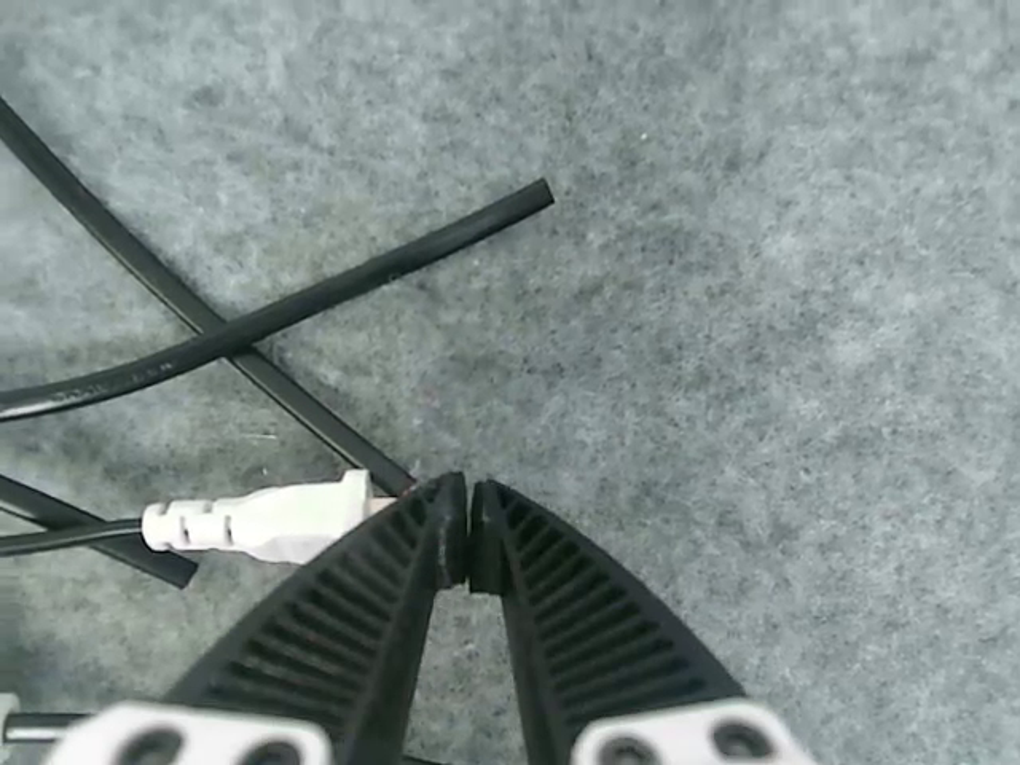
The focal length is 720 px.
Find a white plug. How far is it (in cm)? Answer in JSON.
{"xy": [262, 523], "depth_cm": 12.3}
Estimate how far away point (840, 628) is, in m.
0.148
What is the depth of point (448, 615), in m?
0.143
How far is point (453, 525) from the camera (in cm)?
11.6
